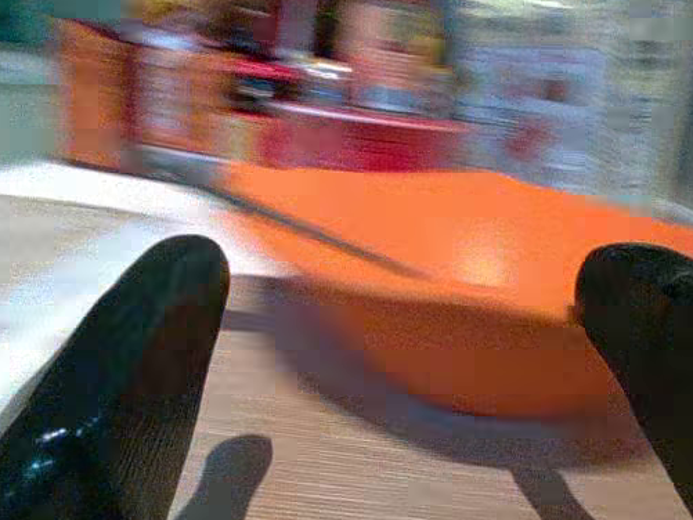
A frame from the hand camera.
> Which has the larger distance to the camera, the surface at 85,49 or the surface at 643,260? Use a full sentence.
As for the surface at 85,49 and the surface at 643,260, the farther away is the surface at 85,49.
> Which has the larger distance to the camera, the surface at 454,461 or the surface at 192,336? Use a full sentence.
As for the surface at 454,461 and the surface at 192,336, the farther away is the surface at 454,461.
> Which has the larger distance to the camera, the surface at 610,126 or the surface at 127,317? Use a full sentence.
As for the surface at 610,126 and the surface at 127,317, the farther away is the surface at 610,126.
